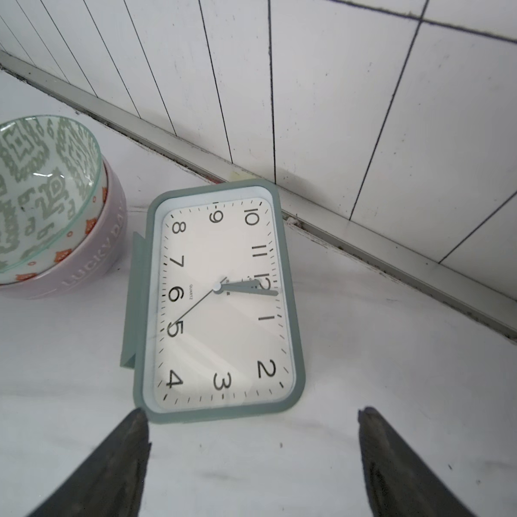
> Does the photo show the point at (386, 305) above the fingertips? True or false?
True.
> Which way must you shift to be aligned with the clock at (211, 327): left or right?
Left.
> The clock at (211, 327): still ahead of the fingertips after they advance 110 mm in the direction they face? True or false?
False.
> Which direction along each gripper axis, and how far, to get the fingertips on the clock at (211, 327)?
Left 29 mm, down 29 mm, forward 80 mm.
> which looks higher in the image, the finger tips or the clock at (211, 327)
The clock at (211, 327).
